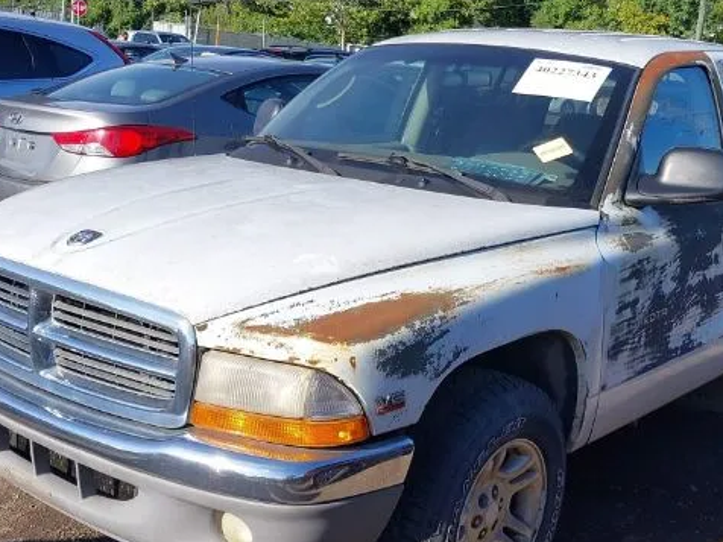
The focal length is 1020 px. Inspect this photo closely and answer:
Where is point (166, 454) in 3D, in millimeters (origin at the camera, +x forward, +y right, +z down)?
(2510, -476, 450)

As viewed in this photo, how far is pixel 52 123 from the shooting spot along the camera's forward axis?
6265 mm

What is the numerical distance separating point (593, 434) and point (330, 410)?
1.37m

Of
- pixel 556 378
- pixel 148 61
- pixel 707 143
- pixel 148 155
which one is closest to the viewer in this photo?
pixel 556 378

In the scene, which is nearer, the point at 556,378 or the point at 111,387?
the point at 111,387

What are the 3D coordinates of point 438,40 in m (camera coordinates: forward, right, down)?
(4.35, 0.33, -0.98)

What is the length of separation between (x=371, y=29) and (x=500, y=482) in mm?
58519

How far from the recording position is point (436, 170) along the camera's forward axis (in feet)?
11.6

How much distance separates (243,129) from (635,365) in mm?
4105

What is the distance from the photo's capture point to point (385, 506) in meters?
2.59

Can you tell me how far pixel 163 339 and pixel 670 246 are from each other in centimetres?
189

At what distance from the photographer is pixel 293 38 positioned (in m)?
61.9

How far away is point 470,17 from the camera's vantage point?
57987 millimetres

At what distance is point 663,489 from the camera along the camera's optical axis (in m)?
4.27

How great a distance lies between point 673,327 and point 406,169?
1.15 m

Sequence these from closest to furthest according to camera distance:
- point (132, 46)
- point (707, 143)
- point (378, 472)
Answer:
point (378, 472) < point (707, 143) < point (132, 46)

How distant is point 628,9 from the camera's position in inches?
1948

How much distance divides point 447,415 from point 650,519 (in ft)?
5.25

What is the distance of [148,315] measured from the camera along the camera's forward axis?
256cm

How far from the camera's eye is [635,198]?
3411 millimetres

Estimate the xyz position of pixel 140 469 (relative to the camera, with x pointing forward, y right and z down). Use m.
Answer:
(2.55, -0.55, 0.49)

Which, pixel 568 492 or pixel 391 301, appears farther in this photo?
pixel 568 492
